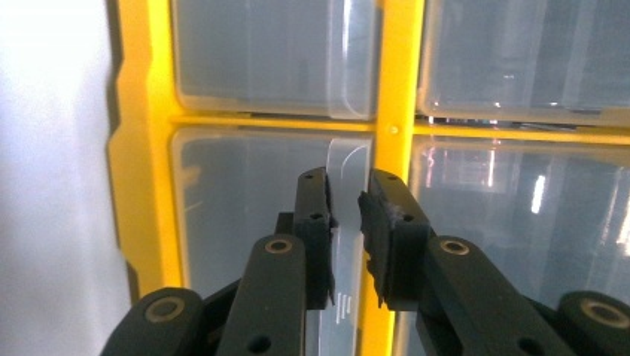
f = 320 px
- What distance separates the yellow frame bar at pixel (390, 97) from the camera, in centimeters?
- 10.5 cm
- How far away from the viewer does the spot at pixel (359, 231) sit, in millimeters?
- 91 mm
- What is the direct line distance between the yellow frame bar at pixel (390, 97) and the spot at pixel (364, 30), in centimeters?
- 2.2 cm
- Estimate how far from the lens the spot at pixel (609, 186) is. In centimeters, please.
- 8.2 cm
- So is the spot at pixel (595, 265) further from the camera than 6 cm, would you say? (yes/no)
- Yes
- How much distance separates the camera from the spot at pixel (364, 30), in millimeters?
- 101 mm
